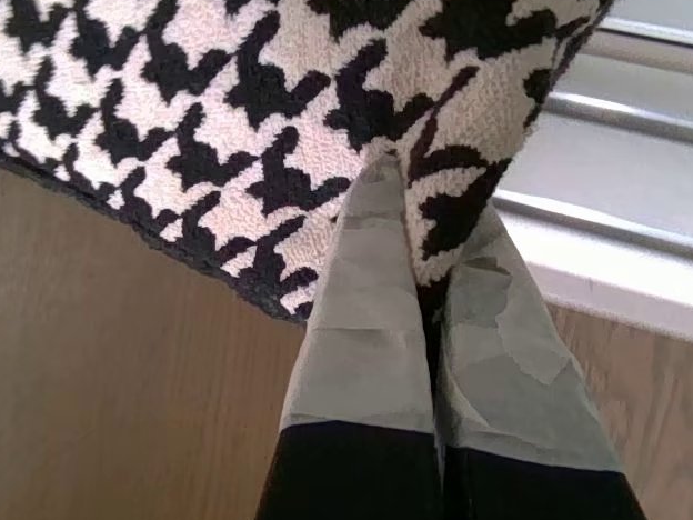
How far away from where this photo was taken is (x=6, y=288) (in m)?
0.420

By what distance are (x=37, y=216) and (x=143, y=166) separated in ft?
0.898

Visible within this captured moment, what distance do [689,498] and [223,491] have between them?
228 mm

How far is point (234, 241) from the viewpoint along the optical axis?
0.160 metres

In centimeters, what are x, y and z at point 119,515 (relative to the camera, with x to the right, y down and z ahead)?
(-12.9, 14.4, 41.2)

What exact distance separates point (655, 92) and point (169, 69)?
0.190 metres

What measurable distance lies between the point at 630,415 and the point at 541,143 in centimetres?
13.7

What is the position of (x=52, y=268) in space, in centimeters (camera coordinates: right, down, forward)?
(-16.8, 0.4, 40.8)

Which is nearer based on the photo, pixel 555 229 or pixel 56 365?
pixel 555 229

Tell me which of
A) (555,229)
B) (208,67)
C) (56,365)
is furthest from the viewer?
(56,365)

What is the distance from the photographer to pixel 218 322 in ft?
1.232

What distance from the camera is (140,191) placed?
16.9cm

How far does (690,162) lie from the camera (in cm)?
26.4

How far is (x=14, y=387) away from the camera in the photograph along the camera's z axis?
16.81 inches

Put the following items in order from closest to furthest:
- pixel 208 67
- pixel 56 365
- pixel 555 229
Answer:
pixel 208 67, pixel 555 229, pixel 56 365

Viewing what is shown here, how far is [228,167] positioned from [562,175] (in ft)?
0.543

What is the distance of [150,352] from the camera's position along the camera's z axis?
39.2 centimetres

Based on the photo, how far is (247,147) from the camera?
0.152 metres

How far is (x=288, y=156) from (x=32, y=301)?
32.0cm

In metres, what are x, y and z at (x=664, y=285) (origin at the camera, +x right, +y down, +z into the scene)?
(0.117, 0.009, 0.265)

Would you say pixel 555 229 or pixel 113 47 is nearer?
pixel 113 47

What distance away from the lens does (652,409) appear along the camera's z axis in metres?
0.328
